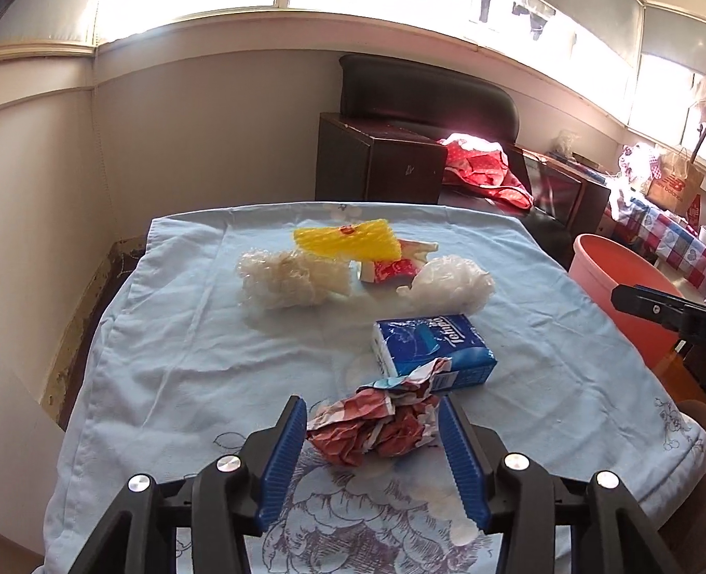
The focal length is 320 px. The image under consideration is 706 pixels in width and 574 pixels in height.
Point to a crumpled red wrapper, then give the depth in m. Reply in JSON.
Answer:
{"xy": [378, 432], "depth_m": 0.152}

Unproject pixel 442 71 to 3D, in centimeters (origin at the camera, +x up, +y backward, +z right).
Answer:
(91.3, -108.3, 34.7)

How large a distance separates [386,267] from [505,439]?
0.607ft

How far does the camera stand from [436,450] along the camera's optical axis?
0.165m

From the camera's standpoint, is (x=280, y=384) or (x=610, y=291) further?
(x=610, y=291)

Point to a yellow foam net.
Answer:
(347,245)

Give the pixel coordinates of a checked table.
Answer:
(689, 245)

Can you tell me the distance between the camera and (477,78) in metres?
1.192

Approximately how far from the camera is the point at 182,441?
0.154m

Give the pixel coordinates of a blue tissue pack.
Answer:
(432,351)

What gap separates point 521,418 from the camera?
184mm

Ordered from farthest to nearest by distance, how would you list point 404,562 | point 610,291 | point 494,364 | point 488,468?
point 610,291
point 494,364
point 404,562
point 488,468

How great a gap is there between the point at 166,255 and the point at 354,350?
22.7 cm

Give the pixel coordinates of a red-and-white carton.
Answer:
(396, 266)

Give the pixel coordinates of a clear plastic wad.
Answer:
(284, 281)

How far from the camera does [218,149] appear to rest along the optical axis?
1.132 metres

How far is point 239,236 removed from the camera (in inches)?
14.13

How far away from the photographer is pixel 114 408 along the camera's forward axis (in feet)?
0.519

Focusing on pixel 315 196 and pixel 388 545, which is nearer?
pixel 388 545

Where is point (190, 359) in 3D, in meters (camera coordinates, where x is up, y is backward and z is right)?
(-0.049, -0.208, -0.119)

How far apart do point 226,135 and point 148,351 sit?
3.837 feet

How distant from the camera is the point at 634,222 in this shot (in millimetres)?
1131

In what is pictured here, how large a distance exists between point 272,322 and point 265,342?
0.075ft
